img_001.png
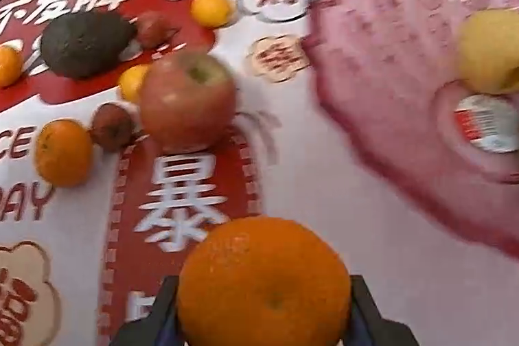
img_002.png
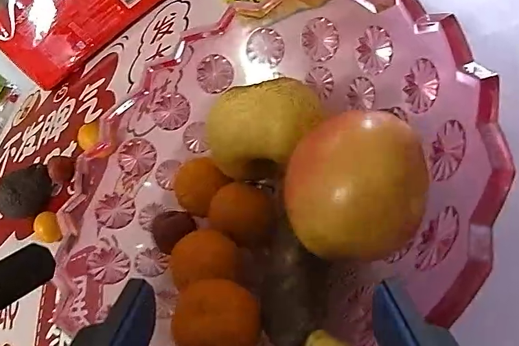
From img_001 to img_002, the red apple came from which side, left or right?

Left.

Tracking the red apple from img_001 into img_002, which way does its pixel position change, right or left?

Right.

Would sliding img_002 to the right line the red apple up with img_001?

No.

